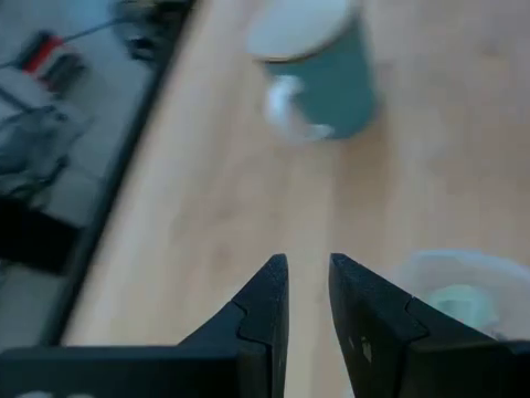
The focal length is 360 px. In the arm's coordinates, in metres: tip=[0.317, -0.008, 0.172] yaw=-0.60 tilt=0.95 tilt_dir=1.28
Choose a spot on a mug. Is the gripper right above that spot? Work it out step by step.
Mug: at (307, 45)
Where the gripper would land: (390, 351)
Error right in the picture ≈ -0.010 m
Error up in the picture ≈ 0.194 m
Picture right, in the arm's axes = (cos(yaw), sin(yaw)) = (cos(-0.60), sin(-0.60)) = (0.825, -0.565)
Picture up, in the arm's axes = (-sin(yaw), cos(yaw)) = (0.565, 0.825)
Move = error right * picture right + error up * picture up = -0.010 * (0.825, -0.565) + 0.194 * (0.565, 0.825) = (0.101, 0.166) m
Target = tip + move = (0.317, -0.008) + (0.101, 0.166) = (0.418, 0.158) m
Length of the move = sqrt(0.101^2 + 0.166^2) = 0.194 m
Lined up (within 0.02 m)? 0.194 >= 0.02, so no
